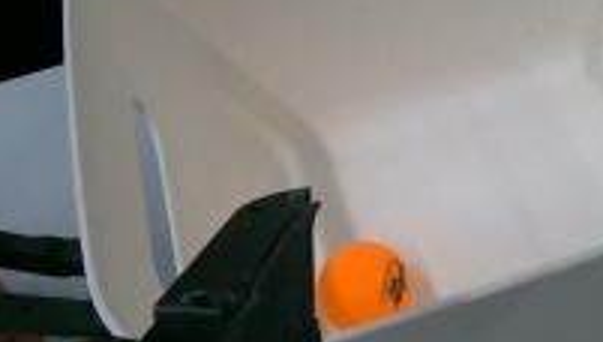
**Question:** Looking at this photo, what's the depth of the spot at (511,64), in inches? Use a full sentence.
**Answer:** The spot at (511,64) appears at a camera distance of 13.4 inches.

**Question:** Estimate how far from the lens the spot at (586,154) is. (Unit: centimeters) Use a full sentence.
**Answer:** The spot at (586,154) lies at roughly 31.2 centimeters from the camera.

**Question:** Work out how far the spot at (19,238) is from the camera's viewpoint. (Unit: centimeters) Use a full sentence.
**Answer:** The spot at (19,238) is at a depth of 23.7 centimeters.

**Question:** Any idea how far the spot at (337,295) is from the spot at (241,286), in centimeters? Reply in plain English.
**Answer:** Straight-line distance, the spot at (337,295) to the spot at (241,286): 19.6 centimeters.

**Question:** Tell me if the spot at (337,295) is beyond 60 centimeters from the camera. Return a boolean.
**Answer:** False

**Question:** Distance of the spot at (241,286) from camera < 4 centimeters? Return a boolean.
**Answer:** False

